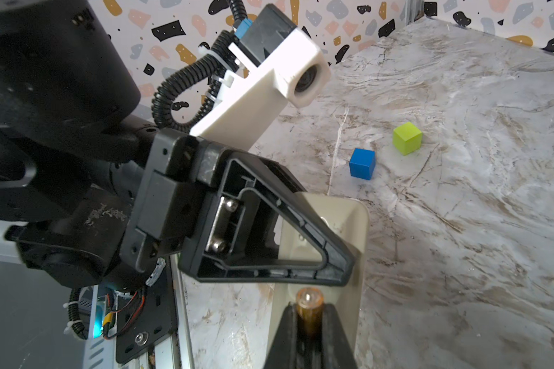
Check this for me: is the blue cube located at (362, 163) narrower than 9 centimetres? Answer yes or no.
Yes
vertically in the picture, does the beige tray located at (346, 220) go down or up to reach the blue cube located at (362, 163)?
Up
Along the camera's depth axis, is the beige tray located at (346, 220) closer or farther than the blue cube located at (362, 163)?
Closer
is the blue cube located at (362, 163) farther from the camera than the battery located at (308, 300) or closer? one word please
Farther
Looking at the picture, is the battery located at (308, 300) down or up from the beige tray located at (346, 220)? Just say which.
Down
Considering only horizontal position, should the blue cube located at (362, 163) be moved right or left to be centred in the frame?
Left
